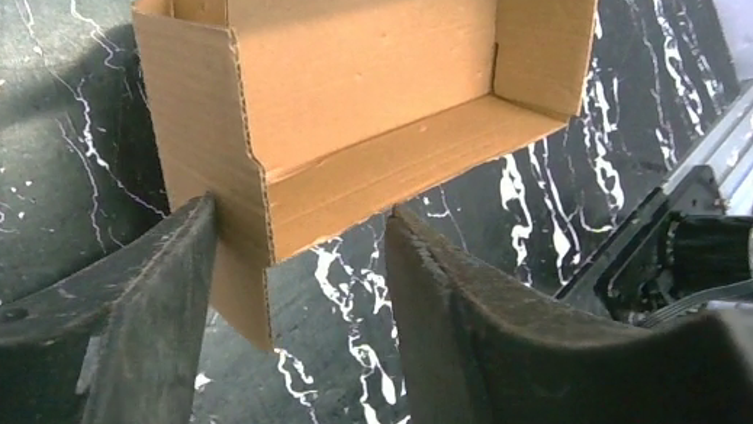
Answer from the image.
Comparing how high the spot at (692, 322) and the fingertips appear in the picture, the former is lower.
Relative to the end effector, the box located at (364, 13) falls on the right.
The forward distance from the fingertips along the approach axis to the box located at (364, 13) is 11.9 centimeters.
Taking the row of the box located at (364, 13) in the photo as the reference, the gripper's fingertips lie below it.
